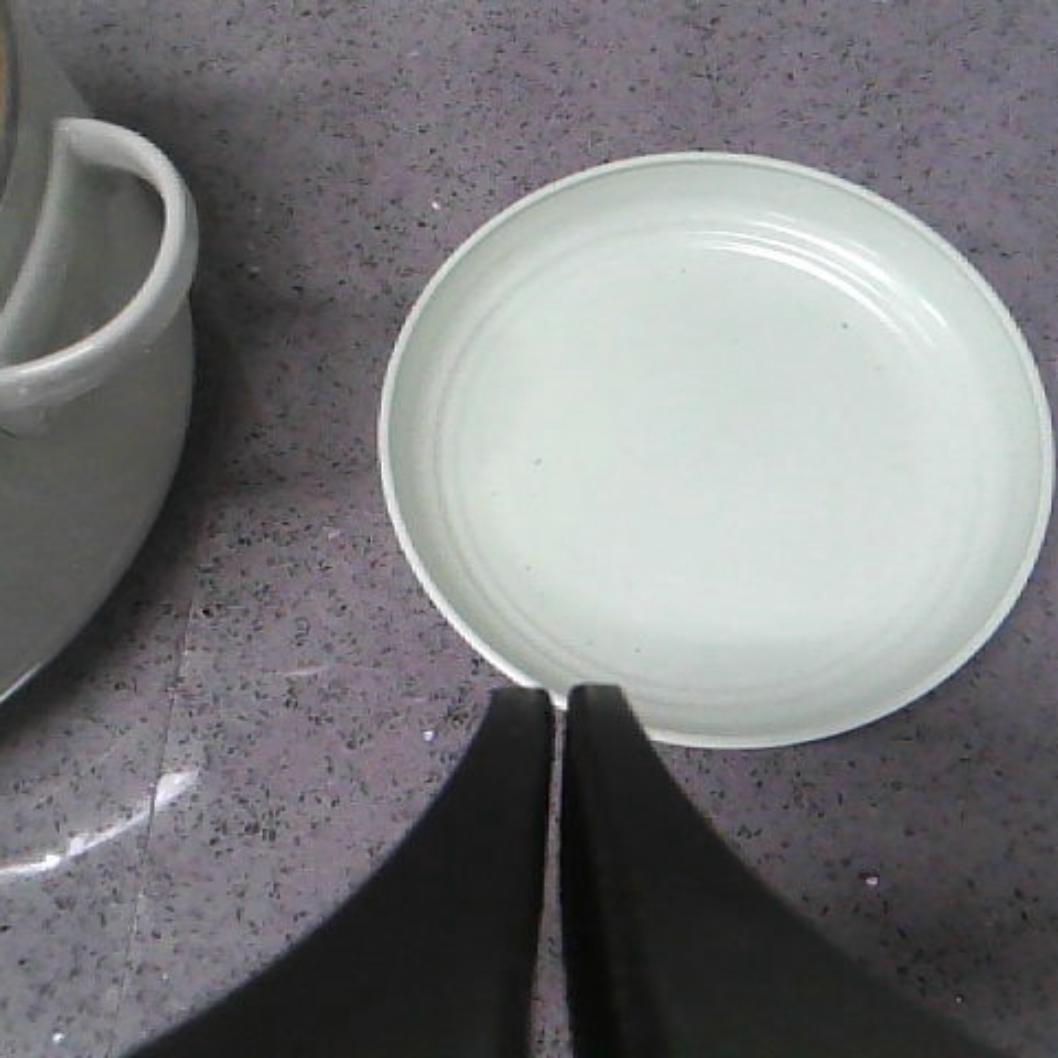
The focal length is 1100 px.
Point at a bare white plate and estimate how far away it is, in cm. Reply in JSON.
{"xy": [717, 428], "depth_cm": 34.3}
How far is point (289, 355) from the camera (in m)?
0.368
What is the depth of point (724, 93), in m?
0.410
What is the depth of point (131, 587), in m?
0.335
